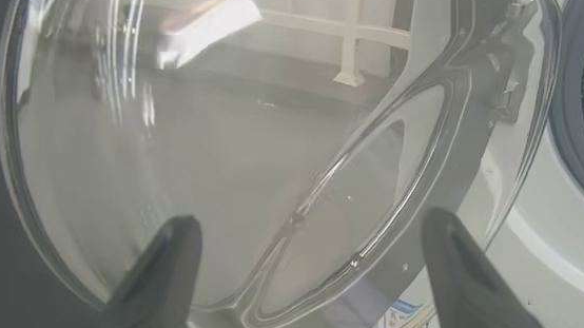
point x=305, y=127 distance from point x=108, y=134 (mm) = 92
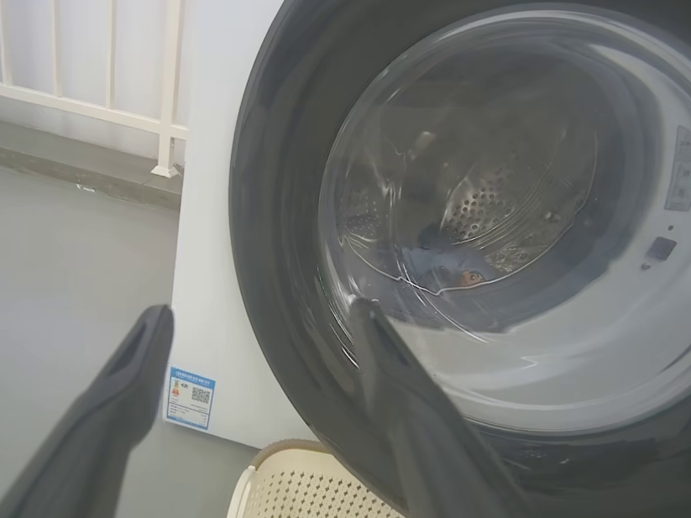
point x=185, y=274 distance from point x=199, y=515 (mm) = 328
